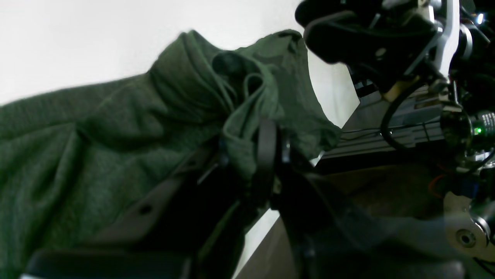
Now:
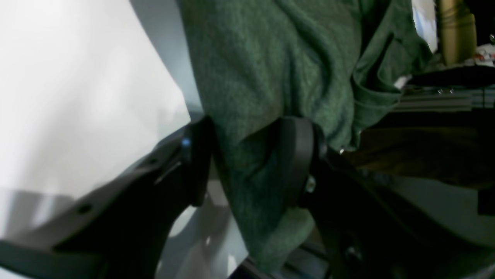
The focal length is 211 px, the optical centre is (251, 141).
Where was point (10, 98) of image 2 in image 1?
out of view
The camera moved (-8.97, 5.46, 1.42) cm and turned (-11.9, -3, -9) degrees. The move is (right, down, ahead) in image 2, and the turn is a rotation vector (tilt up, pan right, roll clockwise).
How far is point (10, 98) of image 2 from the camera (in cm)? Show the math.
Same point in image 1: out of view, so can't triangulate
Depth ≈ 6.9 cm
